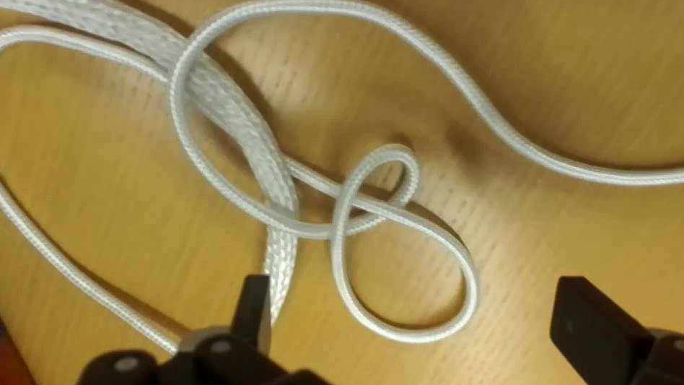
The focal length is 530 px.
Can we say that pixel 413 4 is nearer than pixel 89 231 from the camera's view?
Yes

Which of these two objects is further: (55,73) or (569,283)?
(55,73)

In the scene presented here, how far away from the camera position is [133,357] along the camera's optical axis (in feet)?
0.343

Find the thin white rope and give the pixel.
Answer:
(629, 177)

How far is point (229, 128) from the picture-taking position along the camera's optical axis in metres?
0.208

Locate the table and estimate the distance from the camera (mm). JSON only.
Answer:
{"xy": [586, 45], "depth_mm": 197}

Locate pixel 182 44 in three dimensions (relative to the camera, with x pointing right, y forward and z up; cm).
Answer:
(-5.9, 19.6, 5.5)

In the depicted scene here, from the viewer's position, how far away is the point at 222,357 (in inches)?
4.26

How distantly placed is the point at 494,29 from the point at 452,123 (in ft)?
0.117

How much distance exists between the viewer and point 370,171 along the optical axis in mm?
214

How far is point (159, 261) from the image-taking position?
0.232 m

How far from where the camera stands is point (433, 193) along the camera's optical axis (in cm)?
21.7

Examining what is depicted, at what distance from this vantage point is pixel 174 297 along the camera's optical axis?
9.37 inches

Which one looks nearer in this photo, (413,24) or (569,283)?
(569,283)

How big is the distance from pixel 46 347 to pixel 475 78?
0.232m

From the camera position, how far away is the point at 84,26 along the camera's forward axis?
0.197 meters

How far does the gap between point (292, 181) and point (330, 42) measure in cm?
5.6

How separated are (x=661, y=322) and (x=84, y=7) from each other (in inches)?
10.43

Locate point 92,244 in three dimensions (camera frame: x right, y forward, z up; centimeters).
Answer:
(-11.2, 23.1, -2.3)
